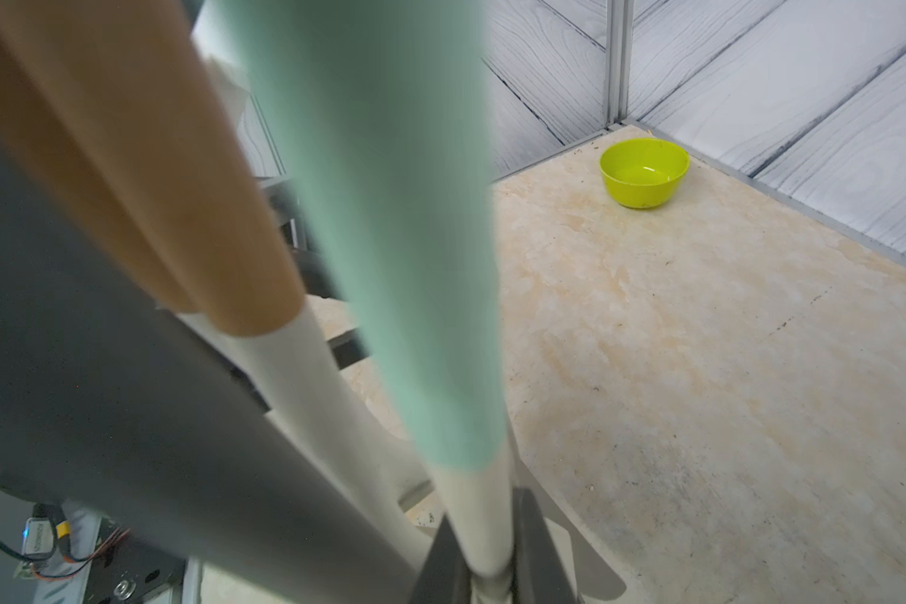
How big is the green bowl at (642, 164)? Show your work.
Real span ≈ 10.5 cm
Opposite edges: (602, 173), (685, 173)
Span in the image = 685 - 602 = 83 px
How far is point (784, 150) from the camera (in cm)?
50.2
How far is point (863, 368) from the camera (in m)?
0.344
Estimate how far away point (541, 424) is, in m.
0.358
